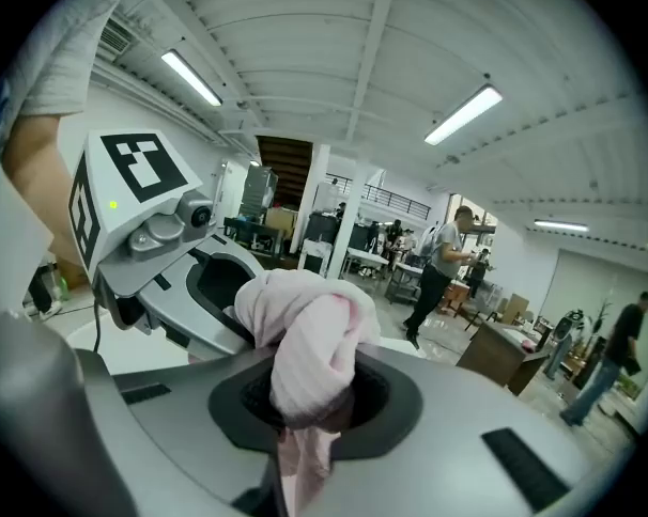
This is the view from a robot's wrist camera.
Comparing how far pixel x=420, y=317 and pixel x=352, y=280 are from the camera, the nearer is pixel x=420, y=317.
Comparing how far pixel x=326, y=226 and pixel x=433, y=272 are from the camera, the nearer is pixel x=433, y=272.
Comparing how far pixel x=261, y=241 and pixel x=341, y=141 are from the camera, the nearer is pixel x=341, y=141.
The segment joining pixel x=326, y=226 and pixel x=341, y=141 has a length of 1.7 meters.
